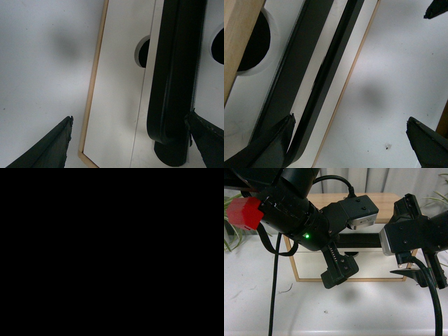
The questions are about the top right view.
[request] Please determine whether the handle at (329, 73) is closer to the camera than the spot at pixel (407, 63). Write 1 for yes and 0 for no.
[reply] 1
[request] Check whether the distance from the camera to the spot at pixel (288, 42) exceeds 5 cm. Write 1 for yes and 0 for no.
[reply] 1
